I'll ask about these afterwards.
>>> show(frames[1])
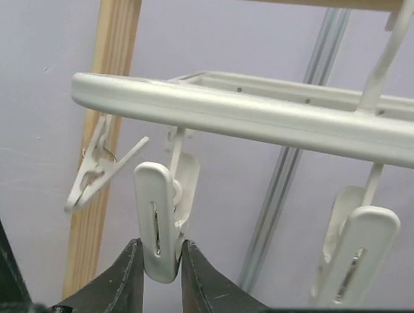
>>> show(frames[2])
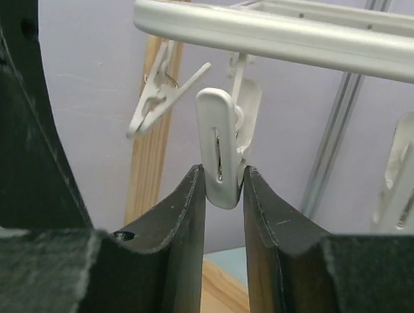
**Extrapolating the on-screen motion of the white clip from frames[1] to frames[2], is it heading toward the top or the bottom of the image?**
The top.

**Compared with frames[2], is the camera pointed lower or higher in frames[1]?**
Higher.

